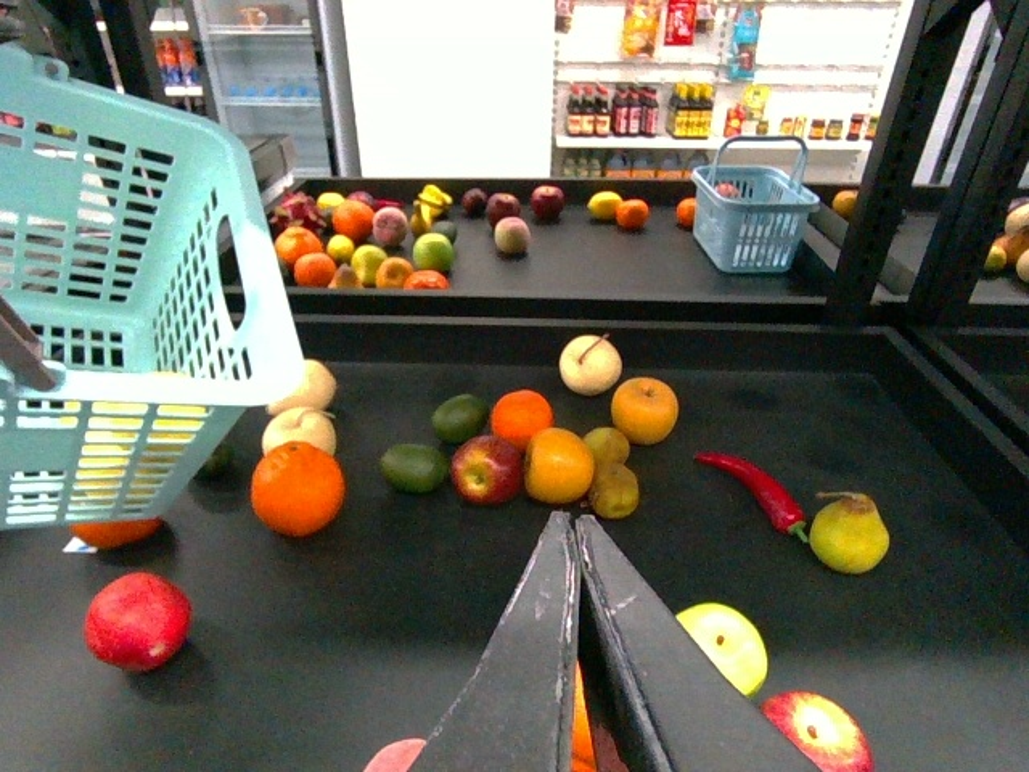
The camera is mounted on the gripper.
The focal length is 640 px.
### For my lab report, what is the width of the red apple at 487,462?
3.1 in wide.

